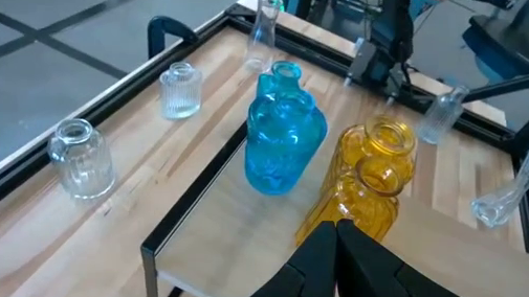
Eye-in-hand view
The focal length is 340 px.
To push the yellow vase seen at (359, 200) off the nearer of the photo's left and right edges, which side of it do I poke, right or left?
(a) left (b) right
a
If the image is revealed gradually from the bottom up, which of the yellow vase seen at (359, 200) or the blue vase seen at (287, 128) appears first?
(a) the yellow vase (b) the blue vase
a
To push the yellow vase seen at (359, 200) out of the shot without it ever being centred, should the camera turn right or left?
(a) right (b) left
b
